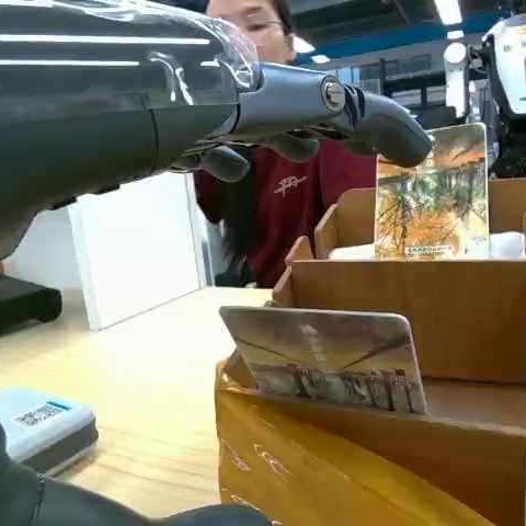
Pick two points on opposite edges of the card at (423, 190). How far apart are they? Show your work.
Actual size ≈ 5.0 cm
Endpoints: (377, 190), (487, 190)
Size in the image = 487 - 377 = 110 px
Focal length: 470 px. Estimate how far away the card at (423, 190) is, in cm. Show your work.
Depth = focal length * actual size / size in the image = 470 * 5.0 / 110 = 21.4 cm
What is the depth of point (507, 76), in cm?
173.0
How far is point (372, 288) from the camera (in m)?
0.184
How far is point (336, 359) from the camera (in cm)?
11.9
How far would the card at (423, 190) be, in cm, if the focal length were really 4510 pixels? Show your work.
Depth = focal length * actual size / size in the image = 4510 * 5.0 / 110 = 205.0 cm
